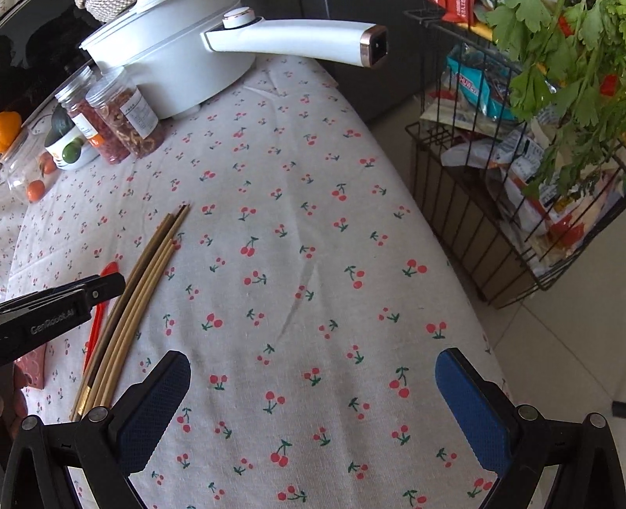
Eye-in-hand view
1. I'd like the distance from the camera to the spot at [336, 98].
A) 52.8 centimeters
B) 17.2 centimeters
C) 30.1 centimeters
C
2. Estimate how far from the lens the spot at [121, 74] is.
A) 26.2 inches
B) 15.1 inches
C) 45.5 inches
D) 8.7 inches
D
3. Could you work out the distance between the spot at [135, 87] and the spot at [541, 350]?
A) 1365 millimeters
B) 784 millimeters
B
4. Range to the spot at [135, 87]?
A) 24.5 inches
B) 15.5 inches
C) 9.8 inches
C
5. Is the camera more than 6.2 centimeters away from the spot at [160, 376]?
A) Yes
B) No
A
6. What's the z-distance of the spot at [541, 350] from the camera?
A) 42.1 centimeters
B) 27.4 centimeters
A
